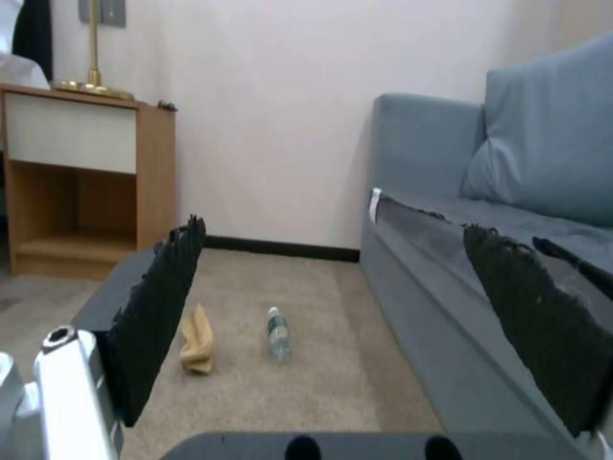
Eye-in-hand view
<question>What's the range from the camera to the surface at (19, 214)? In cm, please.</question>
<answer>97.2 centimeters from the camera.</answer>
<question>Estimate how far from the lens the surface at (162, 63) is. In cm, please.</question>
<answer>Somewhere near 129.1 centimeters.</answer>
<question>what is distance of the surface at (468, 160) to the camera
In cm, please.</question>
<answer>I'd say 123.0 centimeters.</answer>
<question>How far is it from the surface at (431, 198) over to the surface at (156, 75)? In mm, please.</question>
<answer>My estimate is 1151 millimeters.</answer>
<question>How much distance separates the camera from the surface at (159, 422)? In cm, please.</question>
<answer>Somewhere near 57.0 centimeters.</answer>
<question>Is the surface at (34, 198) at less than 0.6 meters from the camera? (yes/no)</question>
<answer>no</answer>
